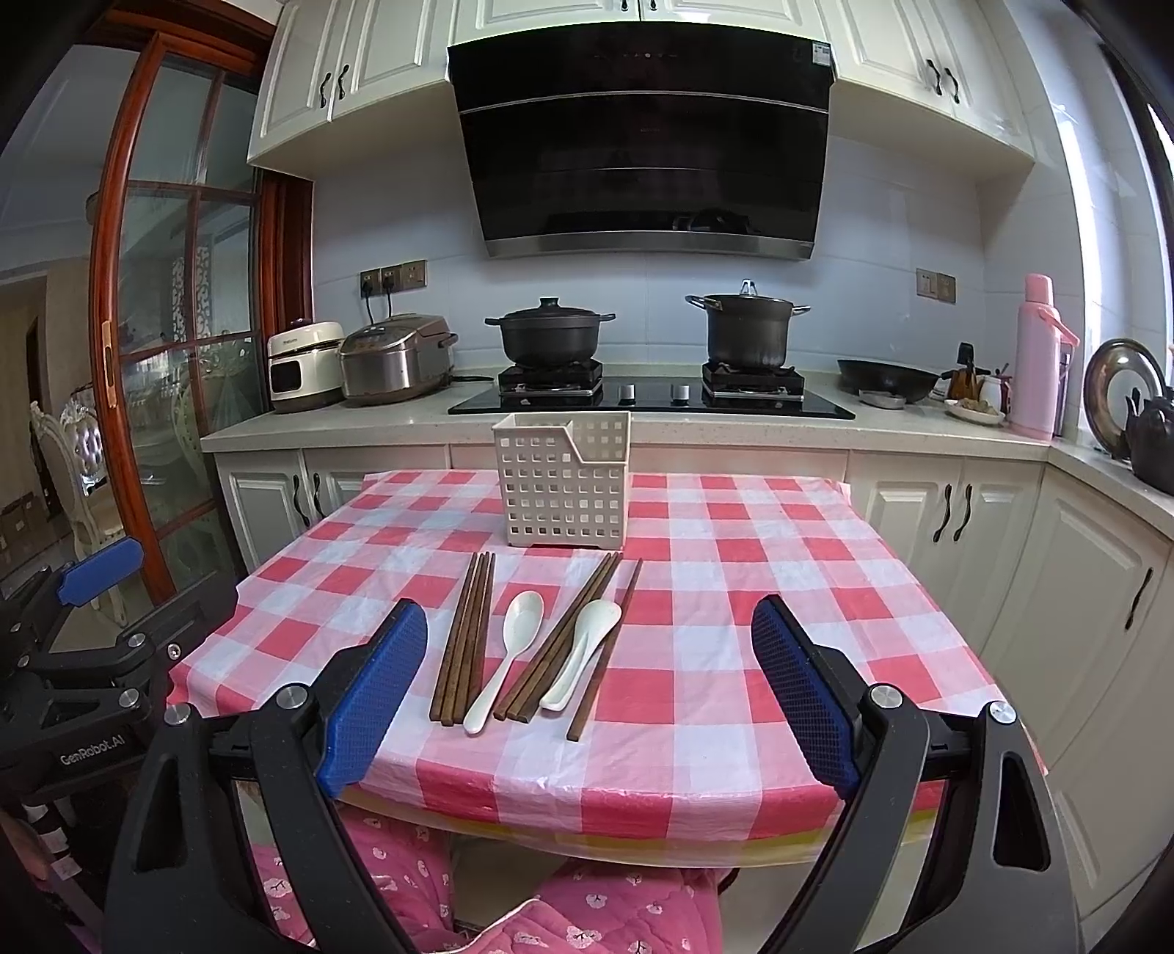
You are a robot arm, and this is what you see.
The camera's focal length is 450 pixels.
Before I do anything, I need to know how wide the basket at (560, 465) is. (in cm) Approximately 14.3 cm.
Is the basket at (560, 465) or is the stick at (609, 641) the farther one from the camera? That's the basket.
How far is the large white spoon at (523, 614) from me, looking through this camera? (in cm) It's 39.1 cm away.
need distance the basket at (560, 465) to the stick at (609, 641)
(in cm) 20.3 cm
